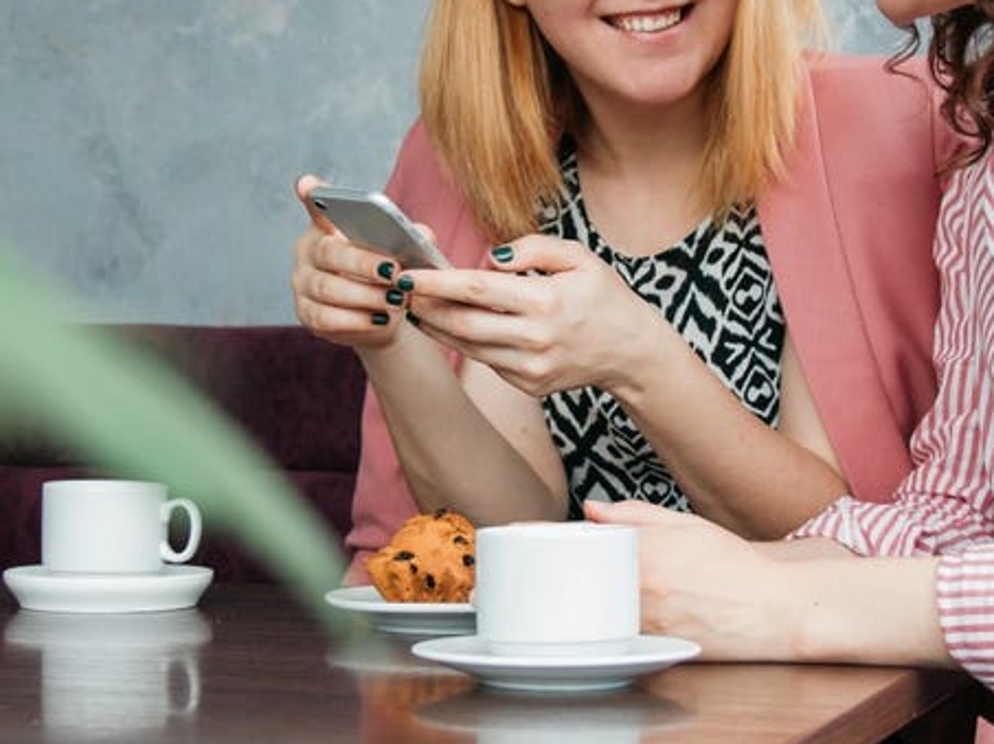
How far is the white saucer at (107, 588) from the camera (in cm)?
144.0
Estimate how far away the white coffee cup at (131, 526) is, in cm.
147.5
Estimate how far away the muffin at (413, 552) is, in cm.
132.0
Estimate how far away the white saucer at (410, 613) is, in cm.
129.6
